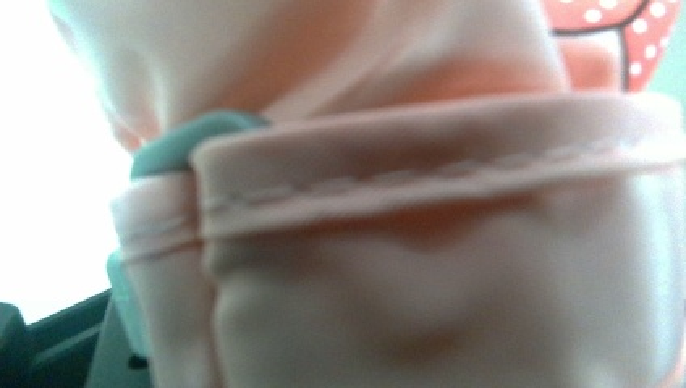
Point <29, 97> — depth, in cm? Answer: 15.2 centimeters.
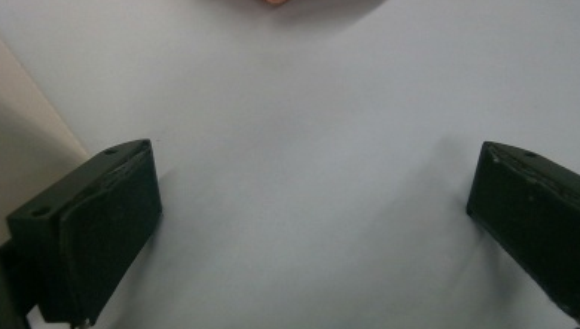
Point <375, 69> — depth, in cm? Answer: 11.9 centimeters.
